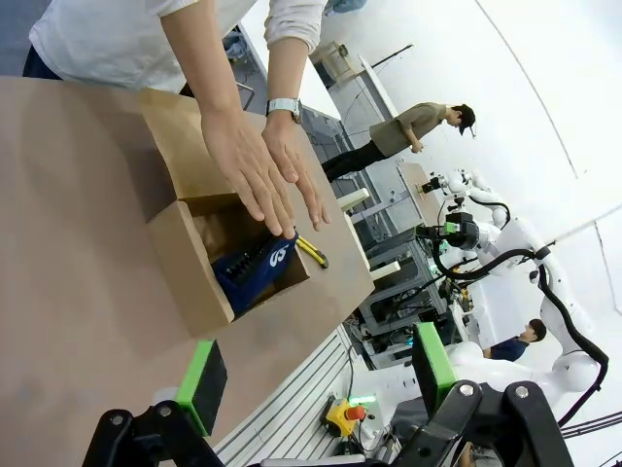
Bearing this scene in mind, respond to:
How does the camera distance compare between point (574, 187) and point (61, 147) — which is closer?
point (61, 147)

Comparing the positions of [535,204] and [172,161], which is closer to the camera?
[172,161]

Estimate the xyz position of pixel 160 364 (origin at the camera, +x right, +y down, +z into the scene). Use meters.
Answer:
(-0.200, 0.166, 0.417)

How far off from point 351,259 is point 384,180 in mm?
3433

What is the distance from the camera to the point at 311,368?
0.888 meters

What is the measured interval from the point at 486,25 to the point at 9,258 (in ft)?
14.824

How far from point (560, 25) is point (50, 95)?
4.597 m

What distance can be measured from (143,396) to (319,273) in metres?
0.545

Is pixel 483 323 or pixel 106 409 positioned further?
pixel 483 323

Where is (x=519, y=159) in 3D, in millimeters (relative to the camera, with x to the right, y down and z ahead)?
(2307, -883, 3385)

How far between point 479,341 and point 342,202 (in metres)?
1.676

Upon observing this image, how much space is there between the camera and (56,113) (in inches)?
15.64

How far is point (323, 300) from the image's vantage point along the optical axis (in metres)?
0.825

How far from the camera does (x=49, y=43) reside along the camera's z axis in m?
0.435

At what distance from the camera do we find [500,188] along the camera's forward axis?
3.557m

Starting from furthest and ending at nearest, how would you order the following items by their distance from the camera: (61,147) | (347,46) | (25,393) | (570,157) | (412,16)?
(347,46), (412,16), (570,157), (61,147), (25,393)

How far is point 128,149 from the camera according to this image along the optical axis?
0.503 meters

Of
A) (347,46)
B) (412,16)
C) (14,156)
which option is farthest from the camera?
(347,46)

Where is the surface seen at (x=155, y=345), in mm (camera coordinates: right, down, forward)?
(-207, 142, 422)

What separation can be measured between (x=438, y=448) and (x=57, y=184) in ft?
1.608

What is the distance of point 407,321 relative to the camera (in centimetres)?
262.3

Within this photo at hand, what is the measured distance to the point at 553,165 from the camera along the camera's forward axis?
3206 mm

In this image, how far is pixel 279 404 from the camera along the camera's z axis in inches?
29.01
